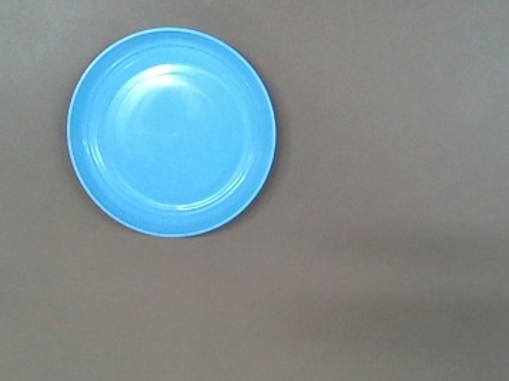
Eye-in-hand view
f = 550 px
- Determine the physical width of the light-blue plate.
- ~20.0 cm
